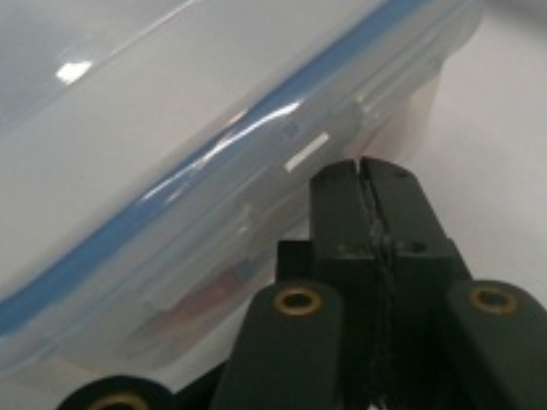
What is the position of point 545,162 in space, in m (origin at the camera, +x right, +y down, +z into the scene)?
(0.072, -0.011, 0.148)

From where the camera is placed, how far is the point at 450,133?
15.5cm

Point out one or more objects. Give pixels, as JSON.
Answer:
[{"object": "box", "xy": [80, 56]}]

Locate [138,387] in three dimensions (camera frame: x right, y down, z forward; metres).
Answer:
(-0.014, 0.019, 0.061)

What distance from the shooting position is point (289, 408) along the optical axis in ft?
0.180

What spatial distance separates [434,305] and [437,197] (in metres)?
0.076

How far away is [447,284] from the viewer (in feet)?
0.252

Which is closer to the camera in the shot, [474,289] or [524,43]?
[474,289]

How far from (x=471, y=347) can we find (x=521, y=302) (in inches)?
0.47

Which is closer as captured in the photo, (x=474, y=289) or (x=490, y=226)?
(x=474, y=289)

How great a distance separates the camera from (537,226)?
0.460 feet

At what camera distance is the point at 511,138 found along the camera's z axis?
152 mm

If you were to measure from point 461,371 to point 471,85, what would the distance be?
11.6 centimetres

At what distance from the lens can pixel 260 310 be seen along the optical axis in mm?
70

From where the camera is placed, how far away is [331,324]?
6.7 centimetres

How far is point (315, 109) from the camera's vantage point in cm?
9.5

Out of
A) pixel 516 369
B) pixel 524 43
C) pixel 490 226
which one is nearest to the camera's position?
pixel 516 369
